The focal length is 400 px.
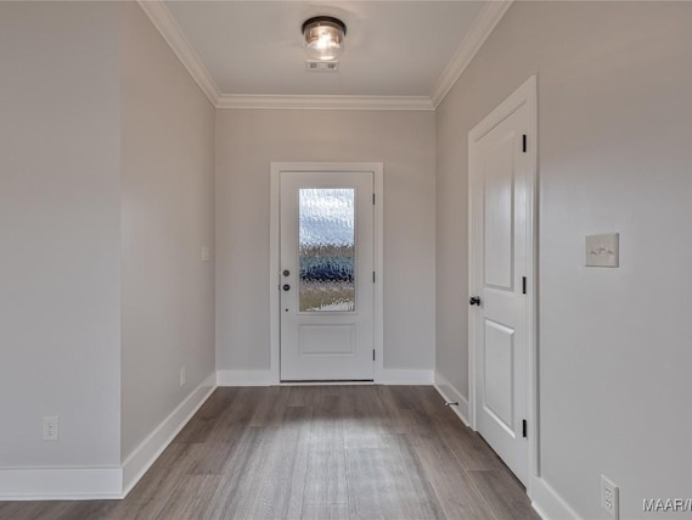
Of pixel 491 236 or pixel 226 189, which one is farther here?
pixel 226 189

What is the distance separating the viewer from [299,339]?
12.2 feet

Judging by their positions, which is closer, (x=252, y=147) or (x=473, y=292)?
(x=473, y=292)

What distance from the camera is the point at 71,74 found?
191cm

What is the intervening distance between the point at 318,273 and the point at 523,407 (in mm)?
2116

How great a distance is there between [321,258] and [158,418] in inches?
73.8

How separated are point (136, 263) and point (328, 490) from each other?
1546 millimetres

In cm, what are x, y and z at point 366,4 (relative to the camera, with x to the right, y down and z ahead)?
(12, -148, 232)

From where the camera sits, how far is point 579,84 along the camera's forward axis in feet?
5.29

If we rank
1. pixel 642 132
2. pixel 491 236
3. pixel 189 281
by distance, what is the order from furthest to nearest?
pixel 189 281, pixel 491 236, pixel 642 132

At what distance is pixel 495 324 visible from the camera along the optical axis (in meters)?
2.42

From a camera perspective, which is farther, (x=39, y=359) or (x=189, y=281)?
(x=189, y=281)

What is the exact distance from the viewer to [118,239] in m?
1.94

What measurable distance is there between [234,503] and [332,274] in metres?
2.14

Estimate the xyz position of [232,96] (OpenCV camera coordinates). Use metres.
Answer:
(-1.03, -1.48, 3.59)

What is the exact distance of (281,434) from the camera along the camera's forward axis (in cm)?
267

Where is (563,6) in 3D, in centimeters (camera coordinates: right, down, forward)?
(91, -106, 171)

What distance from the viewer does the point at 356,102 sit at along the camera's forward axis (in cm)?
368

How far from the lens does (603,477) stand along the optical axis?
1.49m

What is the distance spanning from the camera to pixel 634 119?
133 centimetres

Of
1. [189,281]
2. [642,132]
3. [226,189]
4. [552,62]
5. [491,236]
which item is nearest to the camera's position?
[642,132]

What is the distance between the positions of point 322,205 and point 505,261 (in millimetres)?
1891

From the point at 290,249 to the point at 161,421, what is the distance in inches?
70.2
